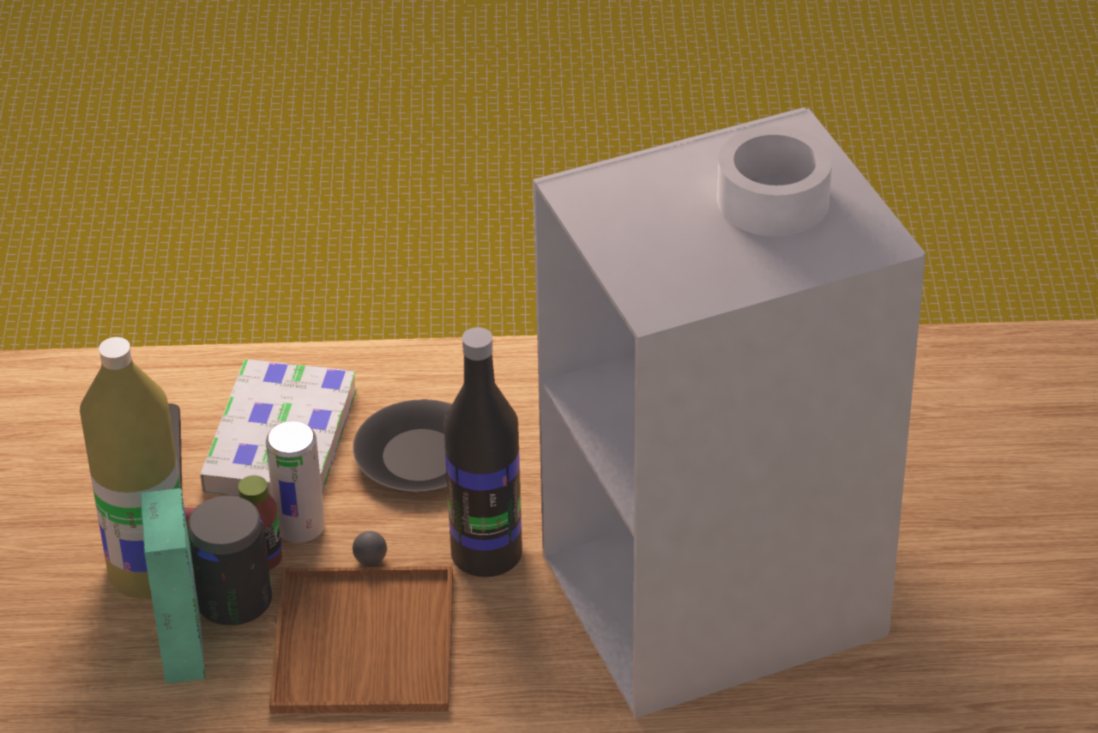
- Across, is the can at (296, 481) bigger than 0.07 feet? Write 1 for yes and 0 for no.
= 1
